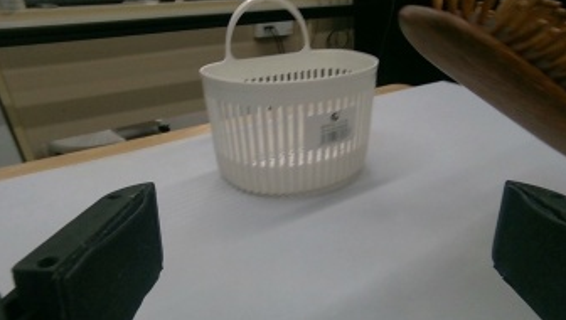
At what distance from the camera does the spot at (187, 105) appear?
1521 millimetres
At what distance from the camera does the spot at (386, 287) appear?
216 millimetres
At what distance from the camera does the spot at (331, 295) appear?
211 millimetres
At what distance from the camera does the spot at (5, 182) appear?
364 millimetres
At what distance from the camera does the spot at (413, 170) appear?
353 millimetres
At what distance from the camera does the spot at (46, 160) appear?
455 millimetres
